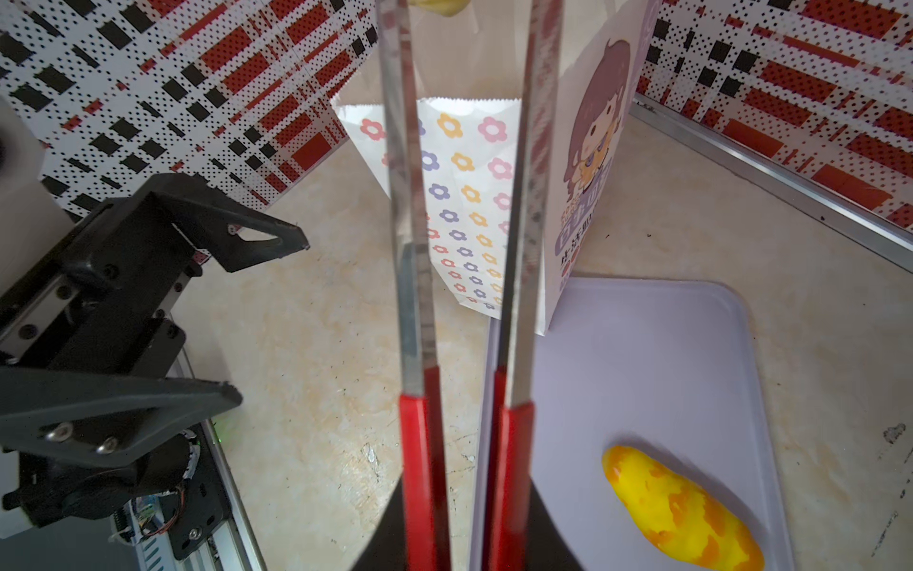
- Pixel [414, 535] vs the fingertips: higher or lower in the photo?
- lower
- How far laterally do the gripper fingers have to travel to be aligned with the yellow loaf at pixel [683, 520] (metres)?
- right by 0.185 metres
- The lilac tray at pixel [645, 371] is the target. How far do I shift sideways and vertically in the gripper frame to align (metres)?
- right by 0.198 metres; down by 0.150 metres
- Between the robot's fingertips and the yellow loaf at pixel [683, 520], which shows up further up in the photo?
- the robot's fingertips
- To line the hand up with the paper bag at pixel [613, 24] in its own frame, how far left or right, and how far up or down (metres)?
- right by 0.072 metres; up by 0.119 metres
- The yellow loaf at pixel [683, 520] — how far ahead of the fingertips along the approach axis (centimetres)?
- 8.9 centimetres
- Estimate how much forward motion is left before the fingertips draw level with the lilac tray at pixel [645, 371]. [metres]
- 0.201 metres
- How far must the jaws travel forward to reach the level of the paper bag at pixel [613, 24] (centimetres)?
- 12.0 centimetres
